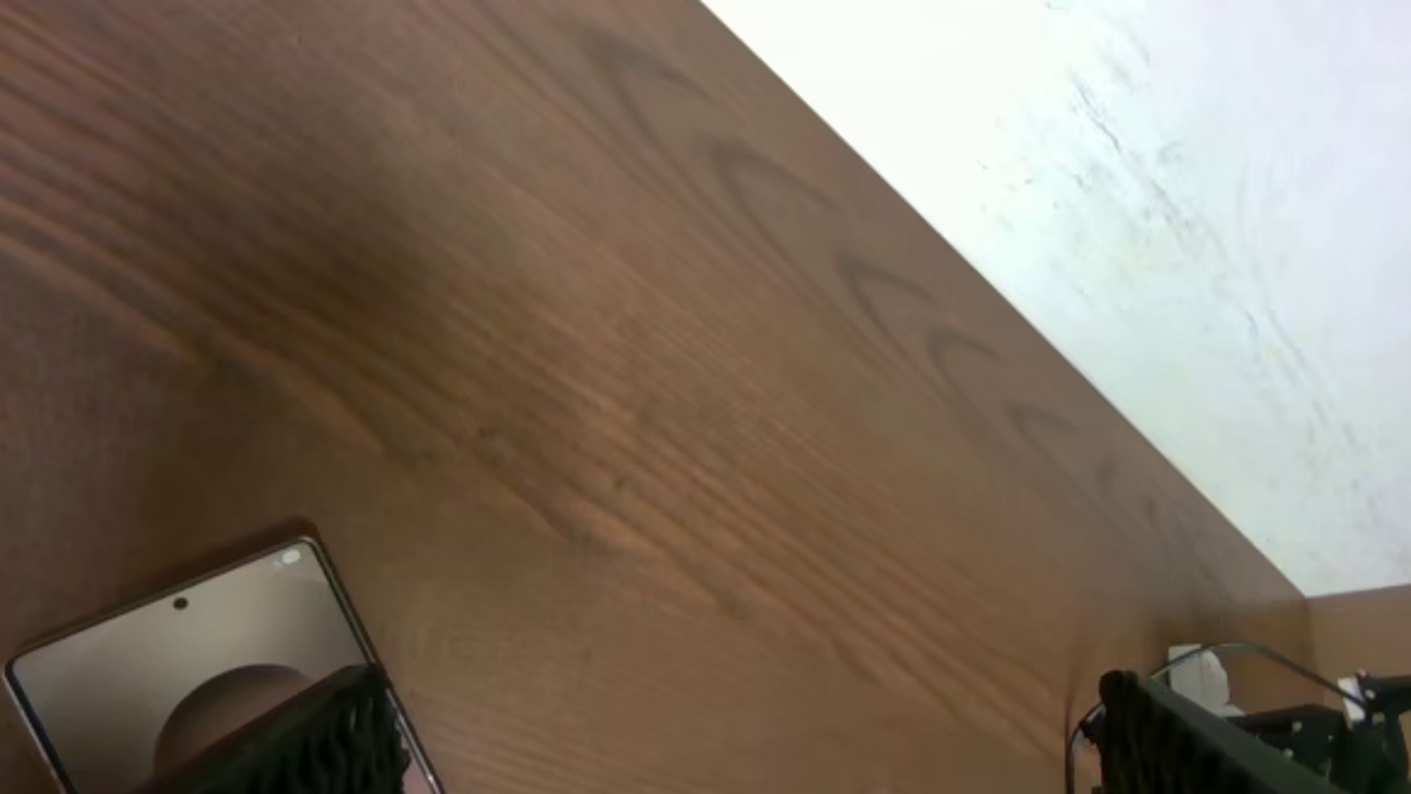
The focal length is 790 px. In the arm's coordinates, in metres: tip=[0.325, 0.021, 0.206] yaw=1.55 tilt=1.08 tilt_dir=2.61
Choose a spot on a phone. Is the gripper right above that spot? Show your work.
Phone: pixel (168, 669)
Going straight down, the gripper lands at: (290, 751)
Offset right in the image ≈ -0.037 m
Offset up in the image ≈ 0.019 m
Image right, in the arm's axes = (cos(yaw), sin(yaw)) = (cos(1.55), sin(1.55)) = (0.021, 1.000)
Image up, in the arm's axes = (-sin(yaw), cos(yaw)) = (-1.000, 0.021)
Move = offset right × image right + offset up × image up = -0.037 × (0.021, 1.000) + 0.019 × (-1.000, 0.021) = (-0.020, -0.037) m
New position = tip + move = (0.325, 0.021) + (-0.020, -0.037) = (0.305, -0.016) m
Distance to move = √((-0.020)² + (-0.037)²) = 0.042 m
Lined up (within 0.02 m)? 0.042 ≥ 0.02, so no
